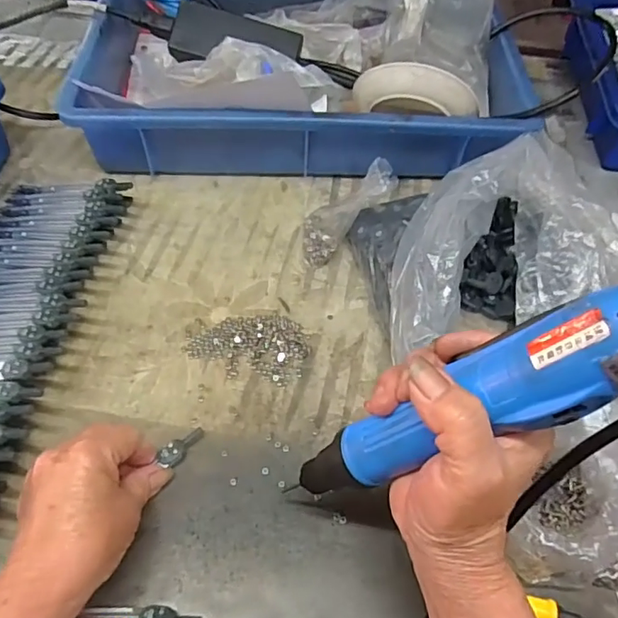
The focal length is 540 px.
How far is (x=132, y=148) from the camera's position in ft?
1.615

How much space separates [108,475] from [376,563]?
169 millimetres

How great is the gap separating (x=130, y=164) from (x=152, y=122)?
0.059 metres

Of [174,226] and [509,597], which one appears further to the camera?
[174,226]

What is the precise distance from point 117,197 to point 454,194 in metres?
0.289

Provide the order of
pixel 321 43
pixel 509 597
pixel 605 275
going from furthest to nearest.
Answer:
pixel 321 43 → pixel 605 275 → pixel 509 597

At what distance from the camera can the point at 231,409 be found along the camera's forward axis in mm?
397

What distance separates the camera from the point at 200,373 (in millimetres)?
411

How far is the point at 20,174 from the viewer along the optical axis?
1.711ft

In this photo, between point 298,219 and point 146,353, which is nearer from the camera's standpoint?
point 146,353

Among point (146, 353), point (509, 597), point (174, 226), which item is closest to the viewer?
point (509, 597)

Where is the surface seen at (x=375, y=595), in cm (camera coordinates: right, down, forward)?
(4.0, 17.1, 32.4)

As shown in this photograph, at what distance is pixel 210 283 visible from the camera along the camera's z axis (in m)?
0.462

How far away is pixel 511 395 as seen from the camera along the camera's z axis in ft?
0.709

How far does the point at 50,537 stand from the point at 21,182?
1.200 ft

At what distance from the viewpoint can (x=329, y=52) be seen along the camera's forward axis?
0.571 m

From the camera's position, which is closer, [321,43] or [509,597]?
[509,597]

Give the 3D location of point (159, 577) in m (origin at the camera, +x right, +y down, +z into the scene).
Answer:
(-0.090, 0.162, 0.327)

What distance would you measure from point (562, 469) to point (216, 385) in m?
0.241

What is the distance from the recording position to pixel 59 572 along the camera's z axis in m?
0.265

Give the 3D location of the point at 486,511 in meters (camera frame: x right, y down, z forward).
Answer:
(0.072, 0.082, 0.221)

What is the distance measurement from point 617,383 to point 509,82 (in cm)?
43.0

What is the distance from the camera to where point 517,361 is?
21.6 cm
